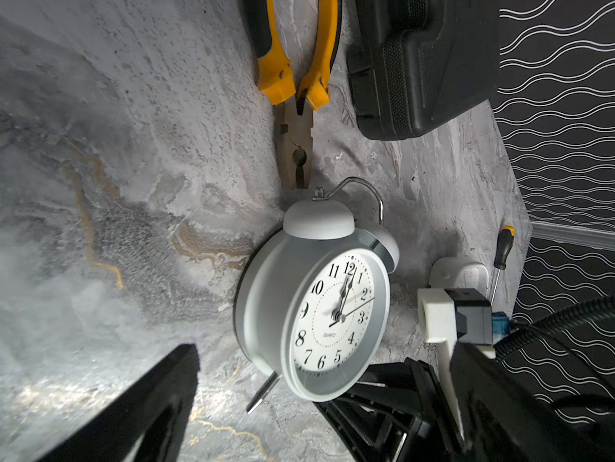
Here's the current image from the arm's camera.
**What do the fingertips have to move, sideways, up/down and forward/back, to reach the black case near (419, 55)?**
right by 6.6 cm, up by 9.3 cm, forward by 15.5 cm

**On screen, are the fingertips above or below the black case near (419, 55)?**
below

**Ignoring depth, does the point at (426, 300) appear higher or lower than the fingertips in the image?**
higher

